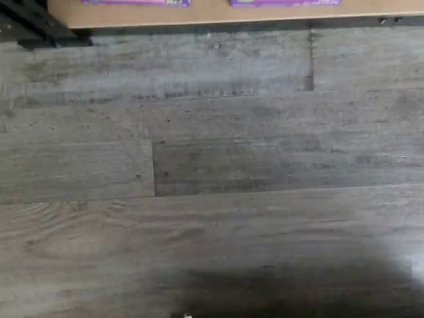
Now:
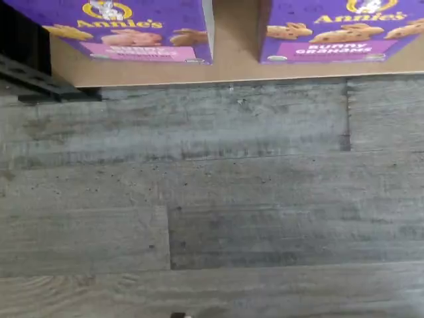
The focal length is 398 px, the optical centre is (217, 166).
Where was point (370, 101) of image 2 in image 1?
[331, 45]
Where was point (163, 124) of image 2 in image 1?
[148, 67]
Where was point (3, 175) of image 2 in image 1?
[4, 113]
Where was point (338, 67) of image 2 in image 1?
[299, 9]
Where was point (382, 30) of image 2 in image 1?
out of view
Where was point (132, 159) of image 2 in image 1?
[120, 99]
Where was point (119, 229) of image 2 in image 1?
[109, 161]
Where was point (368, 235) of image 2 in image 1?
[328, 164]
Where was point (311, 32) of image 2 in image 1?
out of view
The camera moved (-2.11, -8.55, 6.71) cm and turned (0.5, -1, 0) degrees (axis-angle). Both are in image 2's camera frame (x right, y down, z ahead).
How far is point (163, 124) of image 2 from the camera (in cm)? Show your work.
In image 1: (148, 67)
Lens distortion: small
Corrected for the turn = (148, 67) rotated by (-0.5, 1, 0) degrees = (155, 71)
Parallax in y = 71 - 124 = -53 px
Pixels from centre = 71 - 166 = -95 px
Depth = (focal length * move down - pixels from centre * move ahead) / parallax = (398 * (-8.55) - (-95) * 6.71) / (-53) = (-3402.9 - (-637.45)) / (-53) = -2765.45 / (-53) = 52.2 cm
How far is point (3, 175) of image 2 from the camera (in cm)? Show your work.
In image 1: (4, 113)
Lens distortion: small
Corrected for the turn = (4, 113) rotated by (-0.5, 1, 0) degrees = (13, 117)
Parallax in y = 117 - 175 = -58 px
Pixels from centre = 117 - 166 = -49 px
Depth = (focal length * move down - pixels from centre * move ahead) / parallax = (398 * (-8.55) - (-49) * 6.71) / (-58) = (-3402.9 - (-328.79)) / (-58) = -3074.11 / (-58) = 53.0 cm
